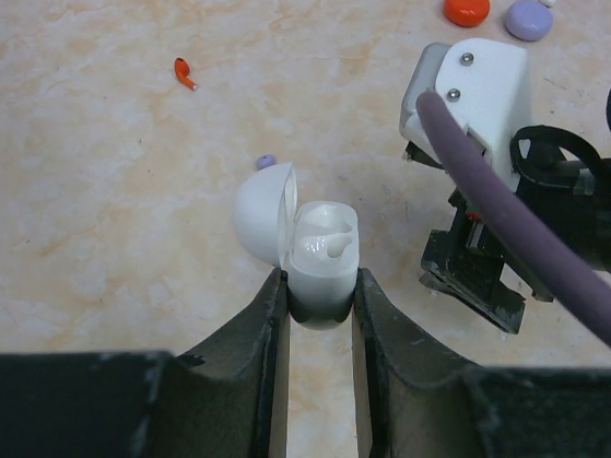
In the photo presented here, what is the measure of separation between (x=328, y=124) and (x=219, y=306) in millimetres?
189

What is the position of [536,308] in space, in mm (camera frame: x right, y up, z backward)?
(180, -62, -325)

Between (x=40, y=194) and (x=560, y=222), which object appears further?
(x=40, y=194)

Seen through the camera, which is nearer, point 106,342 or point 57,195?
point 106,342

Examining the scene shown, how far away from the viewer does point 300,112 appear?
393mm

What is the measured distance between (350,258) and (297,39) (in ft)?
1.211

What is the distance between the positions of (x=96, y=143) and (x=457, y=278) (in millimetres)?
316

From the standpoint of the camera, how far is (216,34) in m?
0.429

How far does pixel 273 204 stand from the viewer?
120 millimetres

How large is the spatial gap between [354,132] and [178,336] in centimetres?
22.6

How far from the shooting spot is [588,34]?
456 mm

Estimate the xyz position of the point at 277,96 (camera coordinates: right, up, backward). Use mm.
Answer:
(-26, 124, -399)

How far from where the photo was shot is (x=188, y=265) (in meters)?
0.328

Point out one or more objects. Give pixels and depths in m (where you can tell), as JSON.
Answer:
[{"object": "lavender earbud", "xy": [265, 162]}, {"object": "white charging case", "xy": [322, 248], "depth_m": 0.123}, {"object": "red earbud", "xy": [185, 72], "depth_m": 0.399}]

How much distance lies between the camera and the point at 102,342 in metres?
0.303

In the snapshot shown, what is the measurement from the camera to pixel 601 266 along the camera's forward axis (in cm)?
19.7

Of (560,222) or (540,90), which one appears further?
(540,90)

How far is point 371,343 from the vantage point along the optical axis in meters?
0.093
